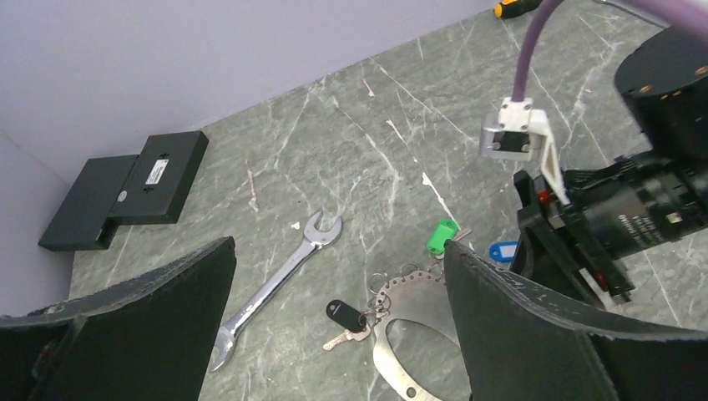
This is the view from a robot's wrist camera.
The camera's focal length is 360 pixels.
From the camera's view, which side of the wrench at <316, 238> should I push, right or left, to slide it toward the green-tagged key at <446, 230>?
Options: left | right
left
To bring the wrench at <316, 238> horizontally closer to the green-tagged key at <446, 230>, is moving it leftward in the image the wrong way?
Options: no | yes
yes
